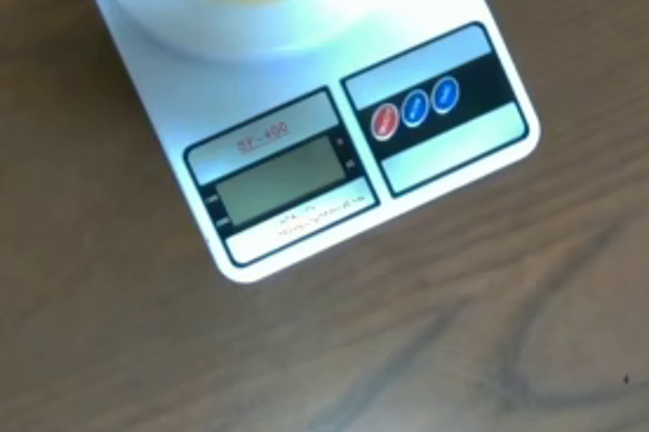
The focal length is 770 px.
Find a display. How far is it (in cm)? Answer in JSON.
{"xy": [302, 170], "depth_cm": 32.4}
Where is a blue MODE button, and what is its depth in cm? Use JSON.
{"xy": [447, 92], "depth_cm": 32.8}
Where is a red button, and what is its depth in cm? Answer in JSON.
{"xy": [386, 118], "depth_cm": 32.7}
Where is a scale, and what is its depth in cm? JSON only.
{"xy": [335, 95], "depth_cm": 32.6}
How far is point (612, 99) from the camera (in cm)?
35.2
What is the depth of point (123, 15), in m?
0.319
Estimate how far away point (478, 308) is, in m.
0.340
